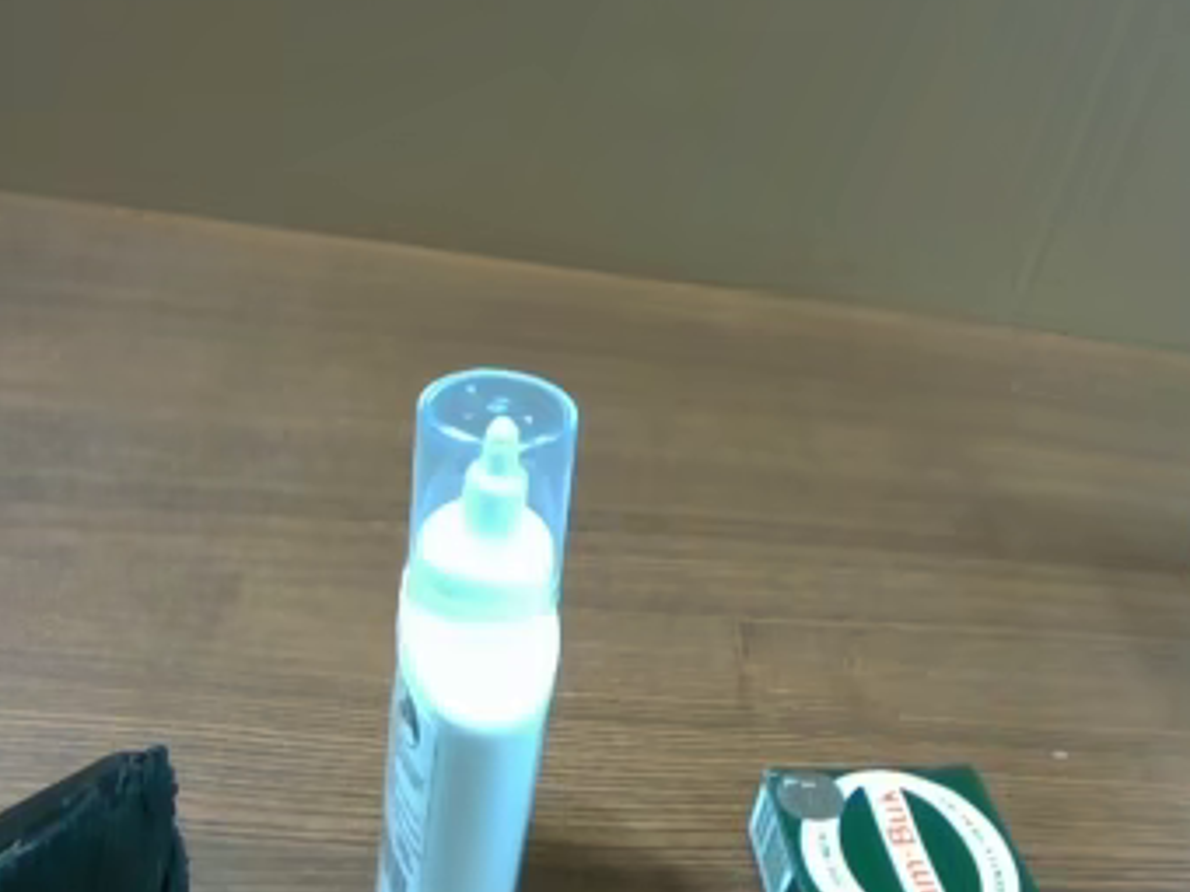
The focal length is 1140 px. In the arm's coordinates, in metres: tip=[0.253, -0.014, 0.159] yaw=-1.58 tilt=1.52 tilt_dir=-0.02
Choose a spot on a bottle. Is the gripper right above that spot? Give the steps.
Bottle: at (495, 439)
Where the gripper would land: below the image
Gap right in the image ≈ -0.035 m
Gap up in the image ≈ 0.100 m
Image right, in the arm's axes = (cos(yaw), sin(yaw)) = (cos(-1.58), sin(-1.58)) = (-0.009, -1.000)
Image up, in the arm's axes = (-sin(yaw), cos(yaw)) = (1.000, -0.009)
Move = gap right × image right + gap up × image up = -0.035 × (-0.009, -1.000) + 0.100 × (1.000, -0.009) = (0.100, 0.034) m
Target = tip + move = (0.253, -0.014) + (0.100, 0.034) = (0.353, 0.020) m
Distance to move = √(0.100² + 0.034²) = 0.106 m
Lined up (within 0.02 m)? 0.106 ≥ 0.02, so no
